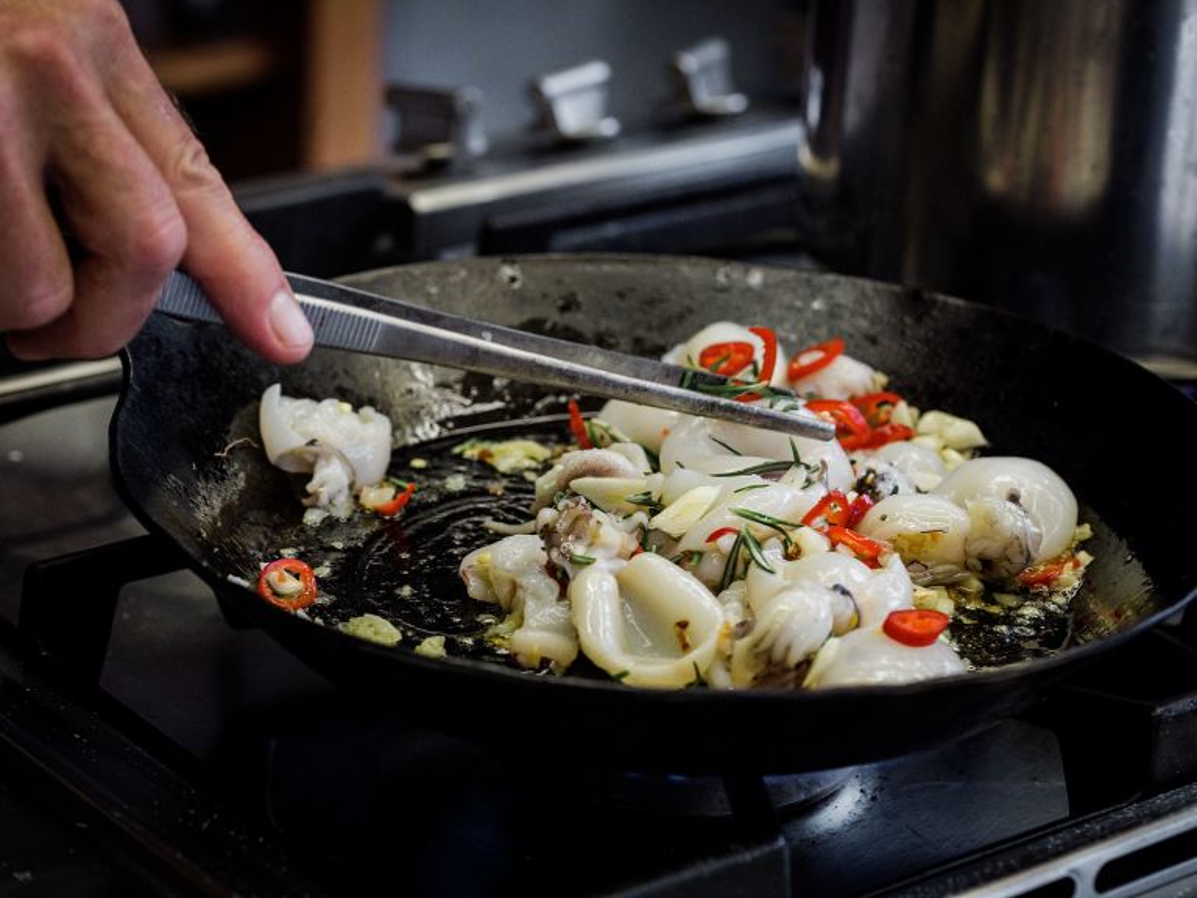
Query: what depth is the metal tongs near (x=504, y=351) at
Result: 58.3 centimeters
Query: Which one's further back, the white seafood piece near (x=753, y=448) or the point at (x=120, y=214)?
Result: the white seafood piece near (x=753, y=448)
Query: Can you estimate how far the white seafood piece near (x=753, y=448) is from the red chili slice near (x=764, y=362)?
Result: 4.0 centimeters
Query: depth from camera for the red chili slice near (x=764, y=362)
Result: 67.7 centimeters
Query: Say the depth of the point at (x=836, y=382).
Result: 68.1 centimeters
